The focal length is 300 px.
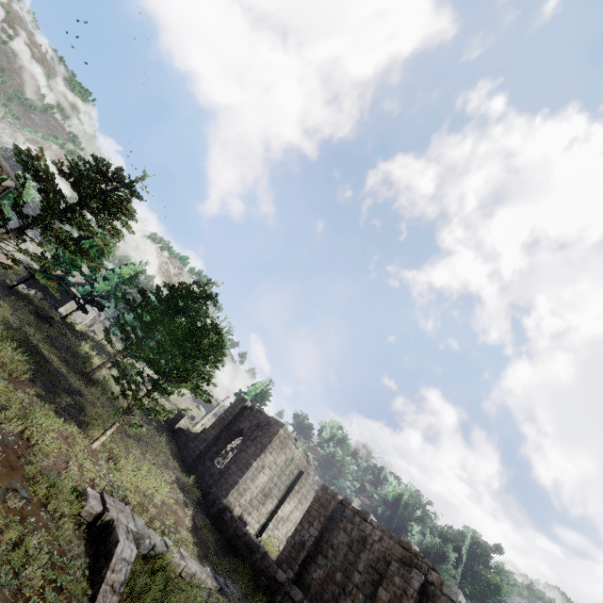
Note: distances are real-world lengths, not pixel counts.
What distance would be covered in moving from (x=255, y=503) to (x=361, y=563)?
9.28m

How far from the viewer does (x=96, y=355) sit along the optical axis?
31.3 meters

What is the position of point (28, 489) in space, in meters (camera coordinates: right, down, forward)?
(-7.19, 4.95, 7.95)

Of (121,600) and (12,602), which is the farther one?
(121,600)

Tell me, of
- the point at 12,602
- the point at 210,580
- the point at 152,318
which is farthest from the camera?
the point at 152,318

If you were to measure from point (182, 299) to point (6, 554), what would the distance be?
18.2 meters

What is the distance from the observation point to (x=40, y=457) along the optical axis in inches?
369

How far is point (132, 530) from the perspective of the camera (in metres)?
9.66

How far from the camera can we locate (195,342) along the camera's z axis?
14.5 m

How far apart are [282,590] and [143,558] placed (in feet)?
25.3

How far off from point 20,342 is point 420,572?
21.1 m

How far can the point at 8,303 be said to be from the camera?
21.4 metres

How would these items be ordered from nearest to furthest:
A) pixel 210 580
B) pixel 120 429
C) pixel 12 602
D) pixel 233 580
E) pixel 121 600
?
pixel 12 602, pixel 121 600, pixel 210 580, pixel 233 580, pixel 120 429

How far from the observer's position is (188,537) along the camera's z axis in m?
13.9

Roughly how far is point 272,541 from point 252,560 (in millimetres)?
6318

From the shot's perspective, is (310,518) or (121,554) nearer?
(121,554)

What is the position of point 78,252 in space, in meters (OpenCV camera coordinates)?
(-12.45, -2.76, 16.84)

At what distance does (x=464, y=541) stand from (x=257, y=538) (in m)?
41.3

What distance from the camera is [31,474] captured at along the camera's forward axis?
839 cm

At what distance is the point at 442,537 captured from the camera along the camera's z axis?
151ft

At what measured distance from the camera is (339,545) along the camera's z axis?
1473 centimetres

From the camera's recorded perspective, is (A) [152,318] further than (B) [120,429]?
Yes

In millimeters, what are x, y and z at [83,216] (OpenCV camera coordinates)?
(-11502, -4496, 15898)
